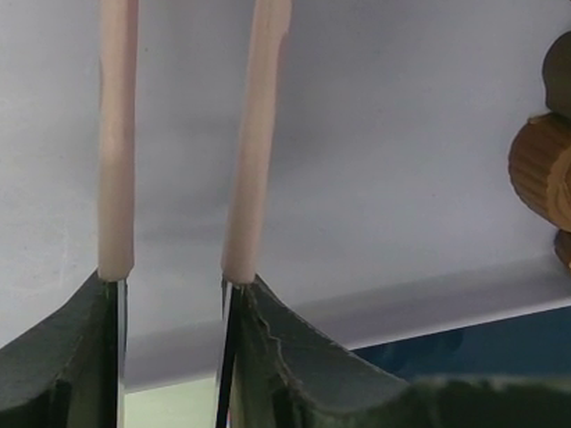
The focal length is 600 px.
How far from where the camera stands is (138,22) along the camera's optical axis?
0.133 metres

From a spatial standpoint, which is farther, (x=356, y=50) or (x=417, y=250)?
(x=417, y=250)

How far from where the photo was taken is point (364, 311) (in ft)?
0.631

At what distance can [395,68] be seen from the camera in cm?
15.6

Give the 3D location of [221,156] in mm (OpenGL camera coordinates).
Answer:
(-17, 15, -156)

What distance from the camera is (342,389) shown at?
7.3cm

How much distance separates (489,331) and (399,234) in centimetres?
5.6

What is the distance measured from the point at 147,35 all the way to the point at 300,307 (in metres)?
0.095

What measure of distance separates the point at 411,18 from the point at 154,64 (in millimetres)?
63

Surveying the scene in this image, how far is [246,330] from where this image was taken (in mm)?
100

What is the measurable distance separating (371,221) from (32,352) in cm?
11.4

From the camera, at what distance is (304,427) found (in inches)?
2.02

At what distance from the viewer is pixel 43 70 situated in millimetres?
132

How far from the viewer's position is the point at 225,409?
0.680ft

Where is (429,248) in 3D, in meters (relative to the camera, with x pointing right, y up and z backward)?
(0.042, -0.010, -0.188)

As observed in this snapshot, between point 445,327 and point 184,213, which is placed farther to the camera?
point 445,327

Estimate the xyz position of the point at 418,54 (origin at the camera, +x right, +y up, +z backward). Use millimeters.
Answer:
(32, 40, -156)

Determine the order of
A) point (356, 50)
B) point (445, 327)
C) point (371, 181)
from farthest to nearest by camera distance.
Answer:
point (445, 327), point (371, 181), point (356, 50)

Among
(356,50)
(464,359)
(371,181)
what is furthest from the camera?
(464,359)

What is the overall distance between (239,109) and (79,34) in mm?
43

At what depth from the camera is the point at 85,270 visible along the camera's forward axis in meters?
0.162

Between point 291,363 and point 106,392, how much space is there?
0.033m

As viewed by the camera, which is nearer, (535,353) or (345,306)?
(345,306)
